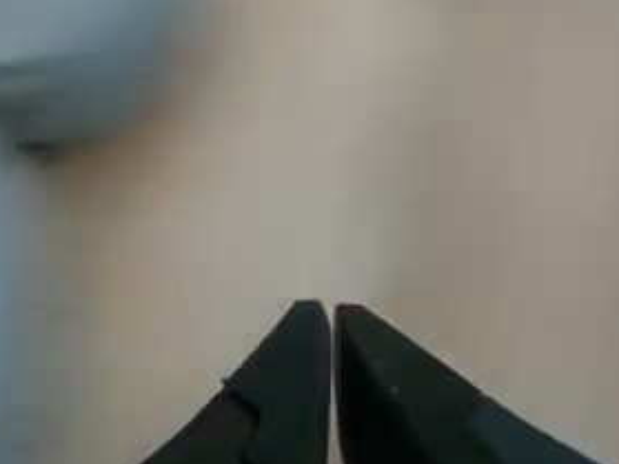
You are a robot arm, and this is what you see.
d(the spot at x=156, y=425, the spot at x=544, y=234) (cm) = 9
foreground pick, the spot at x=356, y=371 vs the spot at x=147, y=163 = spot at x=356, y=371
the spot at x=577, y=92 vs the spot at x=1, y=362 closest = spot at x=1, y=362
